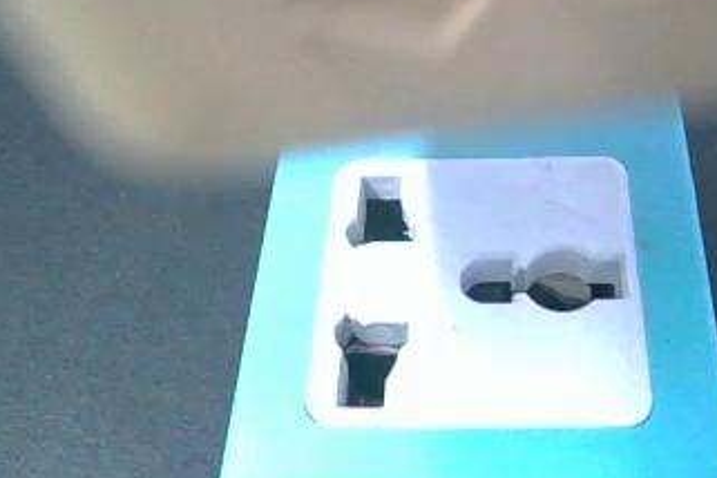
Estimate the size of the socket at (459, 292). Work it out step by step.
Actual size ≈ 3.3 cm
Edges: (322, 292), (639, 292)
Size in pixels = 639 − 322 = 317 px
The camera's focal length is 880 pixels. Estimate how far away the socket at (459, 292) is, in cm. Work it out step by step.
Distance = focal length × actual size / size in pixels = 880 × 3.3 / 317 = 9.2 cm
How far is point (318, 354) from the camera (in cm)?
9.0
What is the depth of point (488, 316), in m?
0.090
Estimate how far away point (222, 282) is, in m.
0.132
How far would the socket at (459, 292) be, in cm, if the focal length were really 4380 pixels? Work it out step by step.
Distance = focal length × actual size / size in pixels = 4380 × 3.3 / 317 = 45.6 cm
